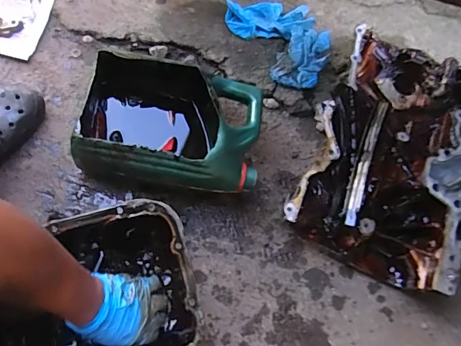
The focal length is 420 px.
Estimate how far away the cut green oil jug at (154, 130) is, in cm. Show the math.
Edges: (81, 109), (259, 136)
Actual span ≈ 28.1 cm
Span in the image = √((259 − 81)² + (136 − 109)²) = 180 px
Distance = focal length × actual span / span in the image = 420 × 28.1 / 180 = 65.6 cm
